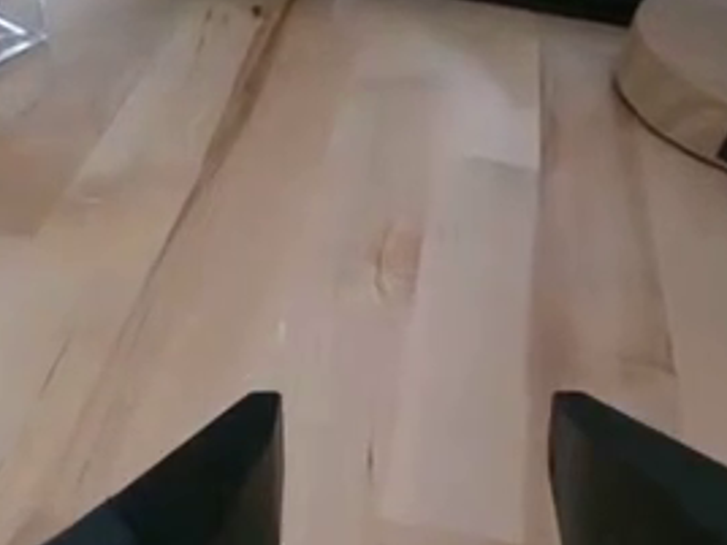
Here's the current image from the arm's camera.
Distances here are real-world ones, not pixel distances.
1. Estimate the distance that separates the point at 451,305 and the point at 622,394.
6.5 centimetres.
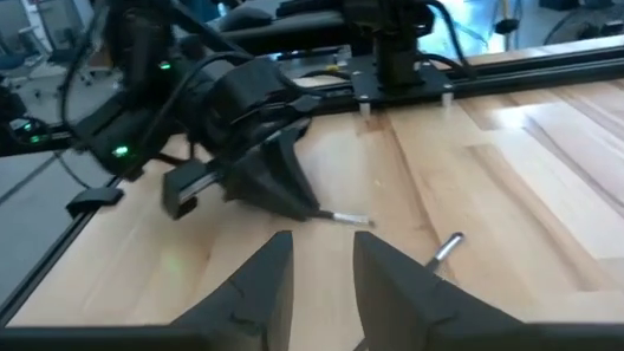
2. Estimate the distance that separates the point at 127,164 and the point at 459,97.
42.2 centimetres.
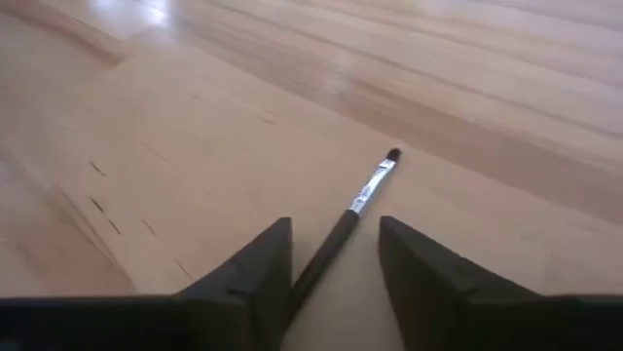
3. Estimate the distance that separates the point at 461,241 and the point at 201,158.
10.0 centimetres.
